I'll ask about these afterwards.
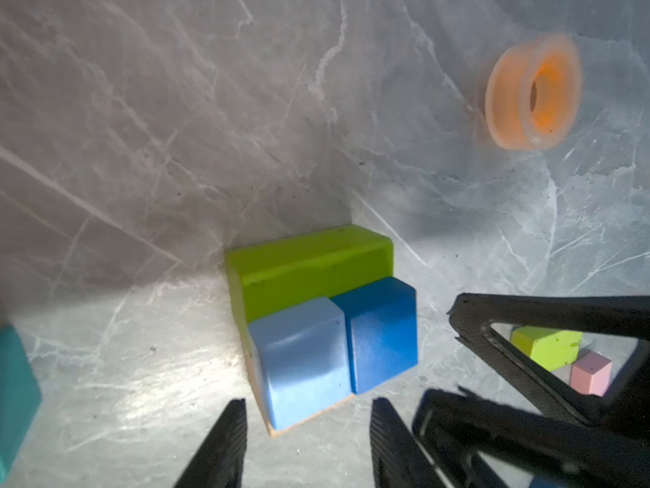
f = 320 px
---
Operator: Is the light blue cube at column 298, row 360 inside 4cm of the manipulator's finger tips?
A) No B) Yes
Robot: B)
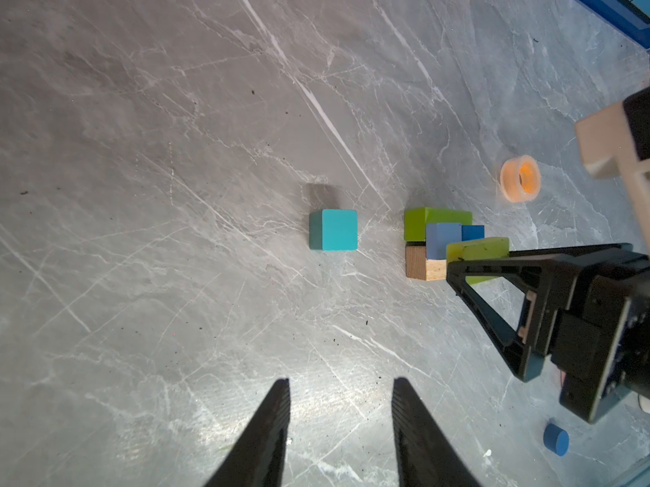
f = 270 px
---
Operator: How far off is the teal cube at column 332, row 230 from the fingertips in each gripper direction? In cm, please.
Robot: Left 0.5cm / up 0.1cm / forward 12.6cm
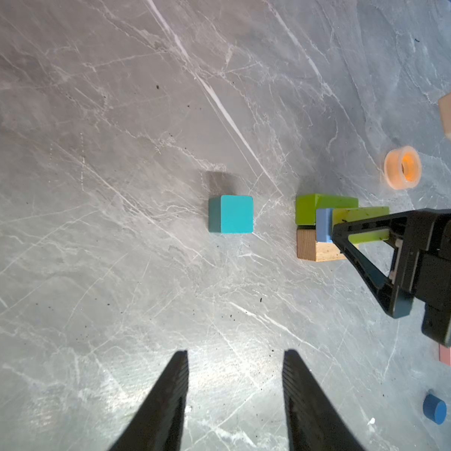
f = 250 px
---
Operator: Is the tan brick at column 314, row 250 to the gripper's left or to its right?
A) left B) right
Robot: B)
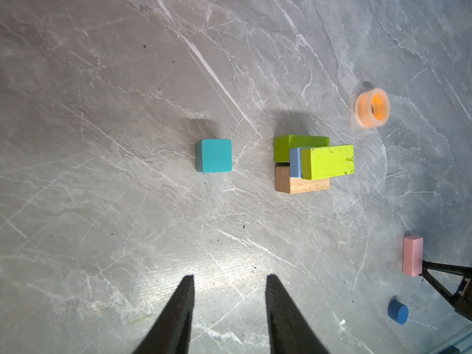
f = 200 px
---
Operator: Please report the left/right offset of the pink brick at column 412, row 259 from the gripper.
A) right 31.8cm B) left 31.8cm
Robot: A)
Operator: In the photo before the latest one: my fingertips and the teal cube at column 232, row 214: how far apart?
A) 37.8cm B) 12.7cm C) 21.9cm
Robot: B)
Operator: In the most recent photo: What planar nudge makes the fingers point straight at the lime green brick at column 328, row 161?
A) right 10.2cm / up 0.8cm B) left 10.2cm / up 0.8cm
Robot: A)
